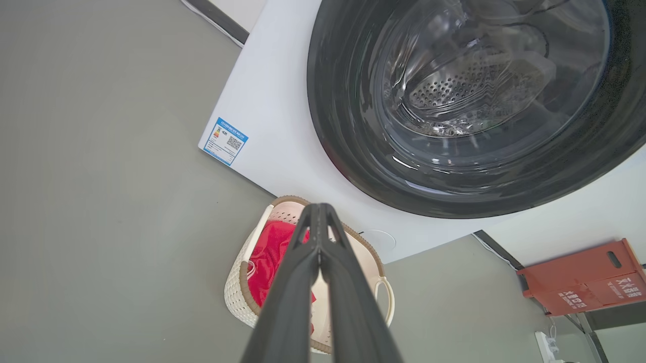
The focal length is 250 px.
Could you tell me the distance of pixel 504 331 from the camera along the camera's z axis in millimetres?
949

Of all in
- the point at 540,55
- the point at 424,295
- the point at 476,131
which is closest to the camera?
the point at 540,55

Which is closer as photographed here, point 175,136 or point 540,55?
point 540,55

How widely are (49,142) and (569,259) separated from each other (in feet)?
6.130

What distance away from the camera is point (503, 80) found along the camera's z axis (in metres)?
0.382

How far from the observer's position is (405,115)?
44.0cm

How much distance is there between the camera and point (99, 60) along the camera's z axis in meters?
0.541

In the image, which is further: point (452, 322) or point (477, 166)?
point (452, 322)

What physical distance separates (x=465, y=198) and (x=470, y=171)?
0.181 ft

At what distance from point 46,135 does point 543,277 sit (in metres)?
1.877

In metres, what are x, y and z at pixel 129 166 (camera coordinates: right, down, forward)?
(-0.371, -0.013, 0.470)

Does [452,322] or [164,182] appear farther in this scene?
[452,322]

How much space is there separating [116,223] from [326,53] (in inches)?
17.49

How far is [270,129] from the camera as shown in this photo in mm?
486

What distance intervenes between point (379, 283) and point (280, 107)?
16.10 inches

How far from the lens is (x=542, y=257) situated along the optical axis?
1194 millimetres

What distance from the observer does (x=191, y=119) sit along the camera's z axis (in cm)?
60.7

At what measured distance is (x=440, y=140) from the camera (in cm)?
46.2

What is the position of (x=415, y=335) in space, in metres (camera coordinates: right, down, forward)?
(0.269, 0.461, 0.678)

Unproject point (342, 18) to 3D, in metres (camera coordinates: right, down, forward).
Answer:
(0.028, -0.200, 0.315)

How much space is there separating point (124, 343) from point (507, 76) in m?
0.709

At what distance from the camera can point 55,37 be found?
1.647 feet

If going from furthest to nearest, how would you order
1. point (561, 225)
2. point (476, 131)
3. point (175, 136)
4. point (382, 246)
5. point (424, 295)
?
point (561, 225) > point (424, 295) > point (382, 246) > point (175, 136) > point (476, 131)
